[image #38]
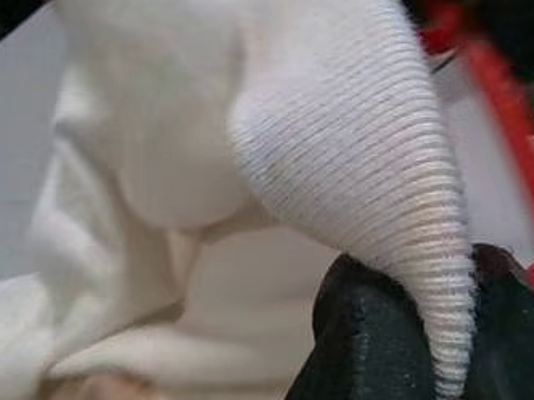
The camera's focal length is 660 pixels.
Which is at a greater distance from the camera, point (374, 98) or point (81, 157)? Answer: point (81, 157)
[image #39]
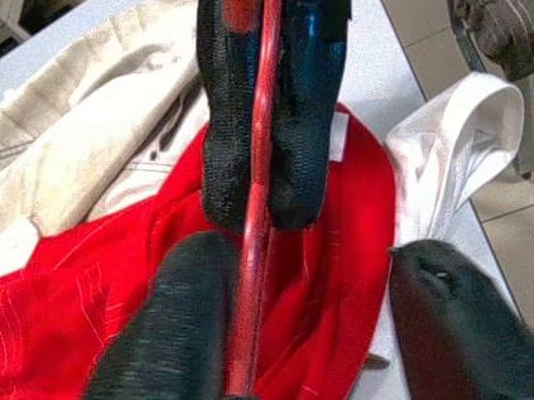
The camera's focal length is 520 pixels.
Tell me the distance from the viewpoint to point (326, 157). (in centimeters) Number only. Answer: 11.2
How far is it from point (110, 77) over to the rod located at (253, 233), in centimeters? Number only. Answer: 45.8
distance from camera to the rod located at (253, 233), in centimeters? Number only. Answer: 9.9
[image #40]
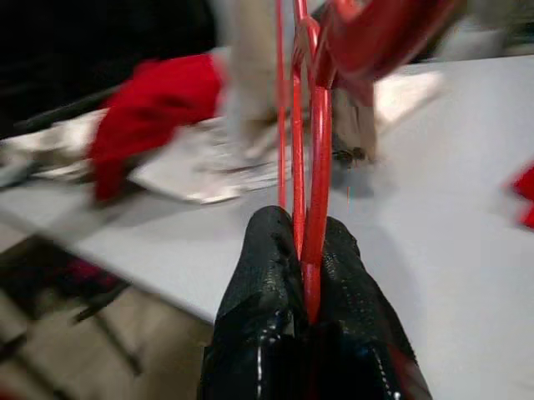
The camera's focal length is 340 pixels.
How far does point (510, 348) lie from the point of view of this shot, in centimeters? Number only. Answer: 16.7
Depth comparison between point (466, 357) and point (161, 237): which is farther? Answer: point (161, 237)
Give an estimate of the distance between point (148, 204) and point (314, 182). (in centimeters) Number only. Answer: 36.3
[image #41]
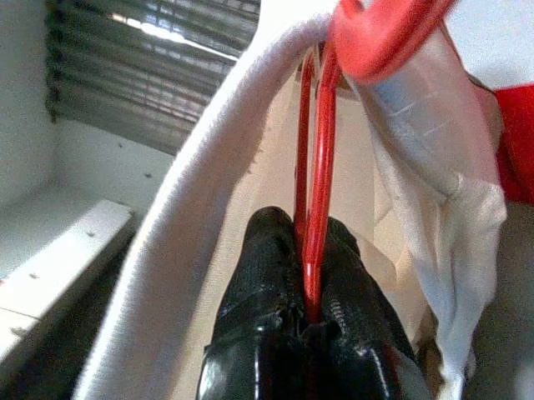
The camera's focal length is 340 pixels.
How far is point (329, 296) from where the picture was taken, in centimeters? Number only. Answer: 6.1
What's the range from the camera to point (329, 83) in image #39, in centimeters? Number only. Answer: 11.4
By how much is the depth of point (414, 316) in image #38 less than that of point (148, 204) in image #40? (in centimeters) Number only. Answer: 32.9
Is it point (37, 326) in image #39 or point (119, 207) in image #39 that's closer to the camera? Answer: point (37, 326) in image #39
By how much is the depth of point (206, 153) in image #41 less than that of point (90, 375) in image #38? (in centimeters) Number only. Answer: 19.0
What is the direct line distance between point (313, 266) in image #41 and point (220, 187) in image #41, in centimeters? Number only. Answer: 2.7
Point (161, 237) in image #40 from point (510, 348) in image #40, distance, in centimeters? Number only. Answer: 28.2
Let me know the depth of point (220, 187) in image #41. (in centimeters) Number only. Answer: 7.4
